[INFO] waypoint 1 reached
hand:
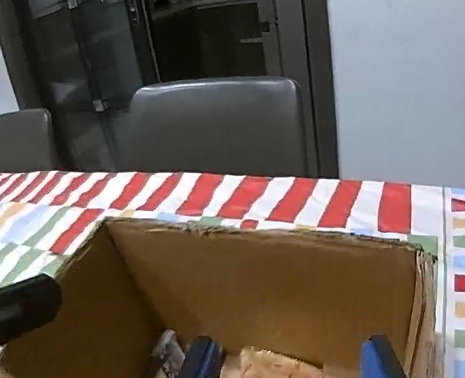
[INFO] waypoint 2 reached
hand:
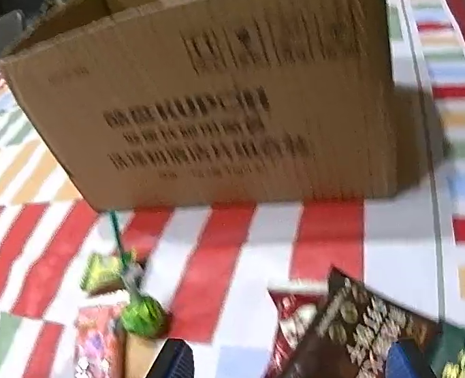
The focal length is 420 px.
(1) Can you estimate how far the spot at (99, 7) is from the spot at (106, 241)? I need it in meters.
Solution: About 0.20 meters, straight-line.
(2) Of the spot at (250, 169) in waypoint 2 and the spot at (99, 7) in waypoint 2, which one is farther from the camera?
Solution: The spot at (99, 7) in waypoint 2 sits farther back.
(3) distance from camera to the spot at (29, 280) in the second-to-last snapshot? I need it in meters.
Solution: It's roughly 0.13 meters from the lens.
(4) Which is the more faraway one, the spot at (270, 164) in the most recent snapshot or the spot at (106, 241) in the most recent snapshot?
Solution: I'd go with the spot at (106, 241) in the most recent snapshot.
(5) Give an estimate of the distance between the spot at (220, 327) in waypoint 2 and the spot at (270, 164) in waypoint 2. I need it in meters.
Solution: About 0.10 meters.
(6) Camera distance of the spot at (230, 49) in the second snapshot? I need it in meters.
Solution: Estimated at 0.19 meters.
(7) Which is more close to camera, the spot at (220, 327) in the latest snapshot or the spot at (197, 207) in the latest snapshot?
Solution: Pretty sure it's the spot at (220, 327) in the latest snapshot.
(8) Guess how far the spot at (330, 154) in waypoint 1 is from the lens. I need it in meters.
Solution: Roughly 1.42 meters from the viewpoint.
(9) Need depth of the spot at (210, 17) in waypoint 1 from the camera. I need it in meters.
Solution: About 3.38 meters.
